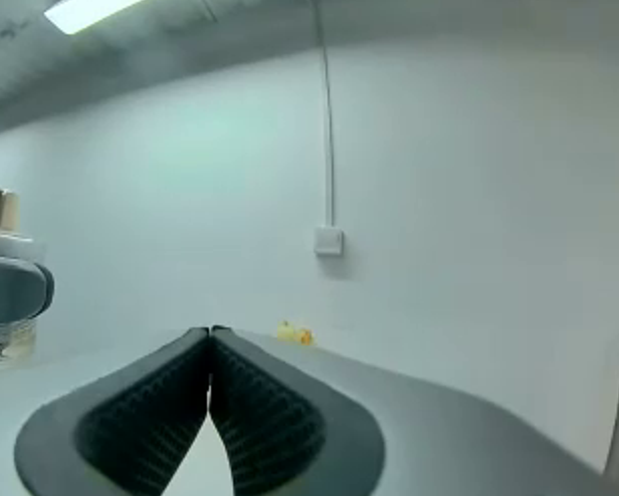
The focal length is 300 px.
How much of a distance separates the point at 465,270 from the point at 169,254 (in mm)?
1063

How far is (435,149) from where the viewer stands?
3.482 feet

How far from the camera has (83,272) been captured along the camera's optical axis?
124.2 cm

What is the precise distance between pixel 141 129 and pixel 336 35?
108.5 cm

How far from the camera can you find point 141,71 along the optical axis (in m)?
1.39

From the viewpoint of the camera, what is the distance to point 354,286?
3.413ft

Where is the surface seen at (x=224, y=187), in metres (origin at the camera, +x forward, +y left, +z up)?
(1.176, 0.336, 0.236)

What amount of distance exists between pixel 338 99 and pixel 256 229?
0.61 m

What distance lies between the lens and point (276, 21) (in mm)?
1271

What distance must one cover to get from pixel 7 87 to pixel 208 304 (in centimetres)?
273.6

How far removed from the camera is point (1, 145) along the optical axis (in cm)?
161.2

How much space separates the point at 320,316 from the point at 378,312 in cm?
18.2

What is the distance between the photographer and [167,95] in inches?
51.88

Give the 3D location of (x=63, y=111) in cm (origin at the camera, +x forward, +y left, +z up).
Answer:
(149.2, 166.9, 88.7)

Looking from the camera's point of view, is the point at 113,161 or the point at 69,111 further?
the point at 69,111

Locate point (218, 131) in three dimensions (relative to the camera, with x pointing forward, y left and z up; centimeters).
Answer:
(122.2, 38.6, 50.4)

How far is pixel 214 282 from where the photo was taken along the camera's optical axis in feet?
3.68

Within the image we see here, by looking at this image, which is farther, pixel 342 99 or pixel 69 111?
pixel 69 111

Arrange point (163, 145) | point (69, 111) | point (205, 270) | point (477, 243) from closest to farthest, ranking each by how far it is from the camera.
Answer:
point (477, 243) < point (205, 270) < point (163, 145) < point (69, 111)

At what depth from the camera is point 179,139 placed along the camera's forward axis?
1255 mm

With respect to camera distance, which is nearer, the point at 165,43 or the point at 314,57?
the point at 314,57

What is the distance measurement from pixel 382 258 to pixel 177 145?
0.99 meters

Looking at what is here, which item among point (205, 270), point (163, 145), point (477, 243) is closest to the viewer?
point (477, 243)
